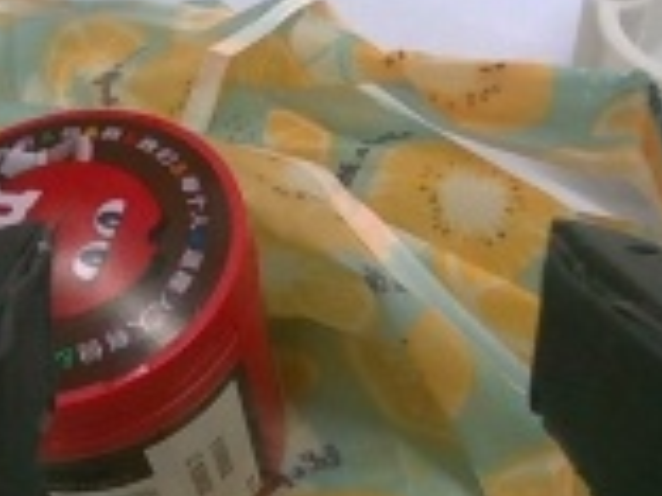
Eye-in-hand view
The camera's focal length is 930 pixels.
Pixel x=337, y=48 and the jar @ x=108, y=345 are 12 cm apart.
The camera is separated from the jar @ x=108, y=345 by 14 cm.
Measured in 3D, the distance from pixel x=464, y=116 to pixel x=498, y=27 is 8 cm.
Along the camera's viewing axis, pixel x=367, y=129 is 24 cm out.
